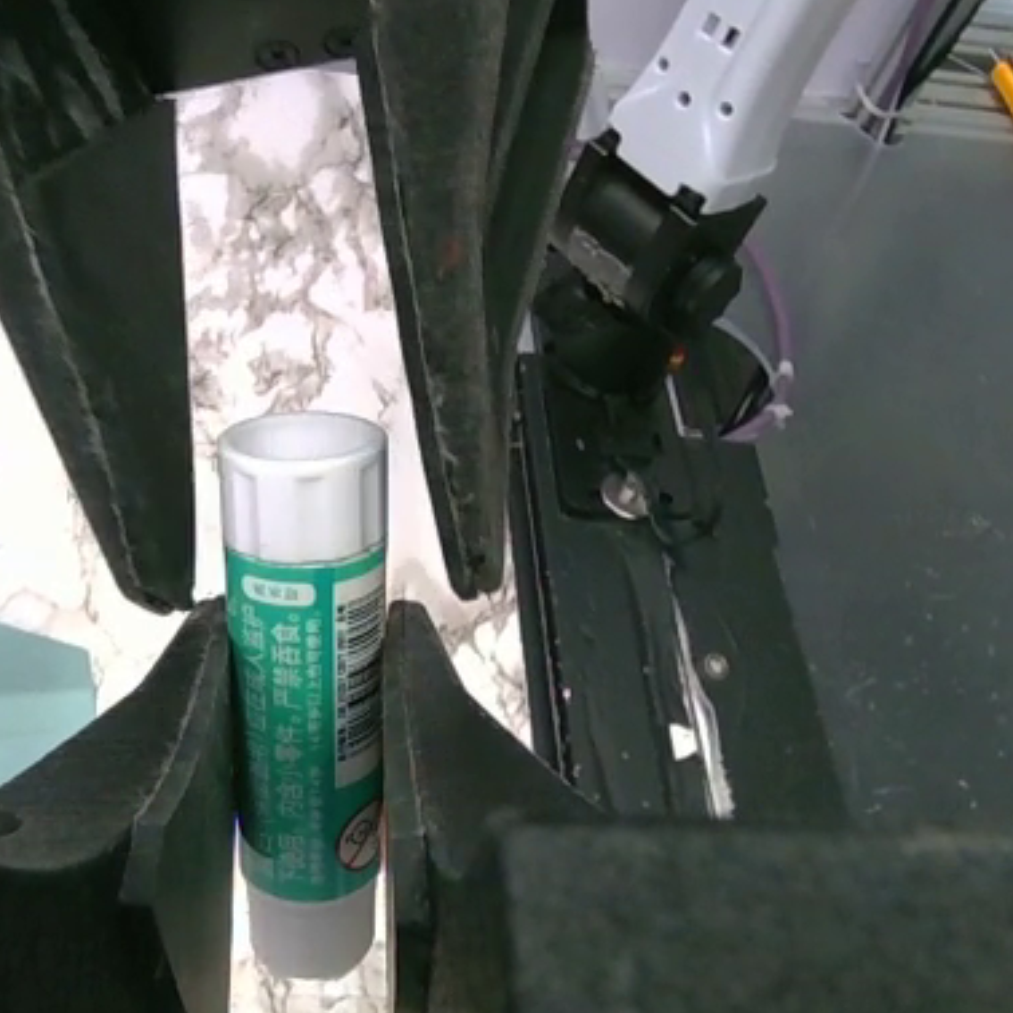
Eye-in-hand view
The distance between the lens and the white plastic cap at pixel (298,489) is 0.113 m.
